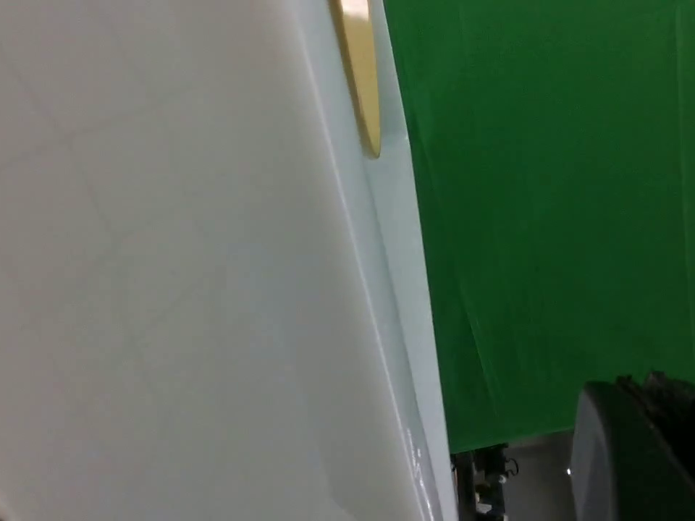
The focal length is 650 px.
Input: How far is the surface at column 360, row 56 from me, looking through this camera?
a: 3.9cm b: 16.9cm c: 8.2cm d: 35.0cm
Output: d
Input: How far is the surface at column 507, row 52 away from the surface at column 356, row 266?
a: 17.0cm b: 56.8cm c: 38.0cm d: 25.5cm
Output: b
Input: in the picture how much farther away the surface at column 507, row 52 is than the surface at column 344, row 297
a: 104.2cm b: 11.8cm c: 24.4cm d: 50.5cm
Output: d
Input: Depth of the surface at column 308, row 370 from the viewer?
a: 6.2cm b: 13.4cm
Output: b
Input: How far does the surface at column 104, row 101 lie from the point of view of this shot?
a: 4.8cm b: 10.6cm c: 15.6cm d: 7.2cm
Output: b
Input: is the surface at column 356, row 266 behind the surface at column 431, row 81 depth-wise
a: No b: Yes
Output: a
Input: What is the direct line distance between the surface at column 104, row 101 and the surface at column 308, row 370?
a: 6.3cm b: 3.8cm
Output: a
